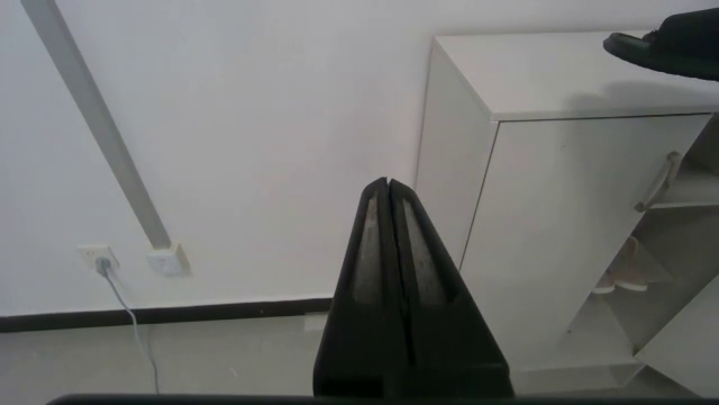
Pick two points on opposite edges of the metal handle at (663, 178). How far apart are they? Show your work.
Physical size ≈ 9.6 cm
Endpoints: (643, 212), (680, 153)
Size in the image = √((680 − 643)² + (212 − 153)²) = 70 px
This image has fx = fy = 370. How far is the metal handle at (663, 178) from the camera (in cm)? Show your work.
Depth = focal length × physical size / size in the image = 370 × 9.6 / 70 = 50.7 cm
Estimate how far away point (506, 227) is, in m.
0.529
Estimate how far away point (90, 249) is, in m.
0.943
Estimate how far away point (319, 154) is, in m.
0.805
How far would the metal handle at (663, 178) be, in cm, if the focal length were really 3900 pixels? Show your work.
Depth = focal length × physical size / size in the image = 3900 × 9.6 / 70 = 534.9 cm
